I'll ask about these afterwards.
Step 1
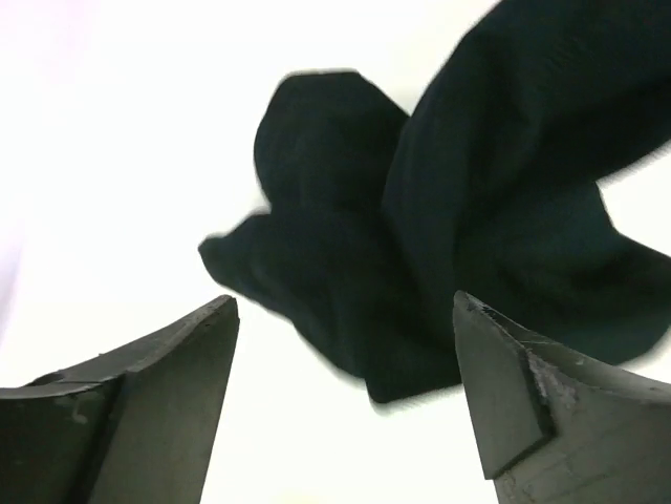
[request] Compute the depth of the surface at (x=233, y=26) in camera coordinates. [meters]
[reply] Depth: 0.395 metres.
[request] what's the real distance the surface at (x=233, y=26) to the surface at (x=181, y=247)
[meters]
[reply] ~0.225 metres
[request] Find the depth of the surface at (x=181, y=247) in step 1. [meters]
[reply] I'd estimate 0.427 metres.
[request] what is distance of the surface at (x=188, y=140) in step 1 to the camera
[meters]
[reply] 0.416 metres or so.
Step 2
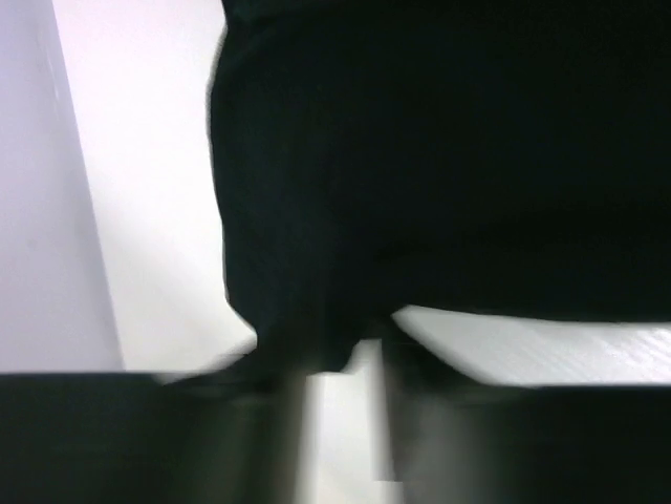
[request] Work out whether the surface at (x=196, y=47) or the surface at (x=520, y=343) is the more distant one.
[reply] Farther: the surface at (x=196, y=47)
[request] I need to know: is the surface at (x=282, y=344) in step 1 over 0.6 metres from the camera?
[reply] no
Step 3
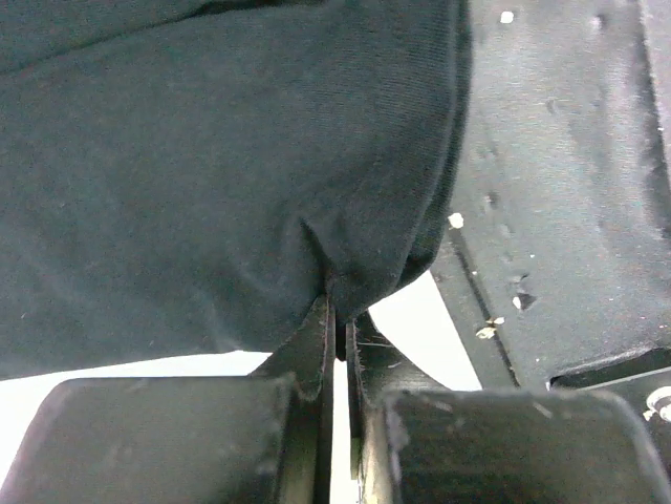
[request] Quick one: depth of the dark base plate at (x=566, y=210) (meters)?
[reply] Roughly 0.126 metres from the viewpoint.
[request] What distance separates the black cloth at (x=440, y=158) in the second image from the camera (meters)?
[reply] Roughly 0.124 metres.
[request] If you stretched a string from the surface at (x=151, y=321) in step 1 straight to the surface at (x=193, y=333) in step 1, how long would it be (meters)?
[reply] Straight line: 0.380 metres.
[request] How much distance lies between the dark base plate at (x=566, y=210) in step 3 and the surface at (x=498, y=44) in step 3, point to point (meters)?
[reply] Straight line: 0.054 metres.
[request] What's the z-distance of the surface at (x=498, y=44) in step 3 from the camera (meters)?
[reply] About 0.107 metres.
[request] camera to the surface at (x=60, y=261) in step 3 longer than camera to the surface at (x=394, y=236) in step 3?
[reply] yes
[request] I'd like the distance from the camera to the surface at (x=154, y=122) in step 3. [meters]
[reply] 0.128 metres from the camera.
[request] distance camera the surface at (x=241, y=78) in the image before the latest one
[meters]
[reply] 0.166 metres from the camera.
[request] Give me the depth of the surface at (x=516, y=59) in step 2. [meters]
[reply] 0.102 metres from the camera.
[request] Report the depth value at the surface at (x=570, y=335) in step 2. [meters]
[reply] 0.124 metres, roughly.
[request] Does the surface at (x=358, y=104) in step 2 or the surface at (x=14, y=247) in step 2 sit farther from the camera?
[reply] The farther one is the surface at (x=14, y=247) in step 2.
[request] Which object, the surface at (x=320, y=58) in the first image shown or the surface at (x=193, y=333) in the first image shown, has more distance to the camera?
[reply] The farther one is the surface at (x=320, y=58) in the first image shown.
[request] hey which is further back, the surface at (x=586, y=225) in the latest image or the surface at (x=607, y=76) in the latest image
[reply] The surface at (x=586, y=225) in the latest image, it's more distant.
